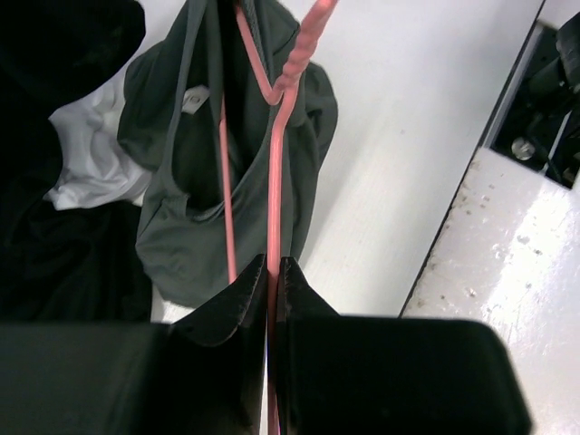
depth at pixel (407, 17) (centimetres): 47.3
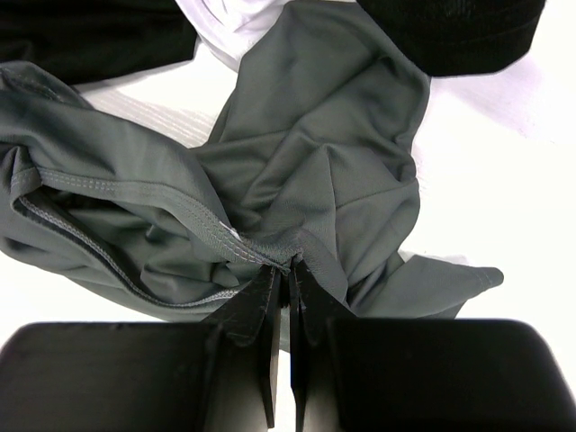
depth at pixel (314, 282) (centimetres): 11.0
